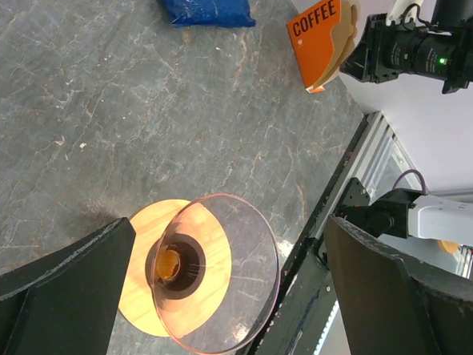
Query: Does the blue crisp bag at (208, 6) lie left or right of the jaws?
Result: Hmm, left.
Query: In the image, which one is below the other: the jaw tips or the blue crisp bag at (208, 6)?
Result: In the image, the jaw tips are below the blue crisp bag at (208, 6).
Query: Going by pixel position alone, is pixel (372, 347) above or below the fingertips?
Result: In the photo, pixel (372, 347) is below the fingertips.
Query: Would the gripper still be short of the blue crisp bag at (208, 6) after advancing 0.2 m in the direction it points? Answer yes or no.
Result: Yes
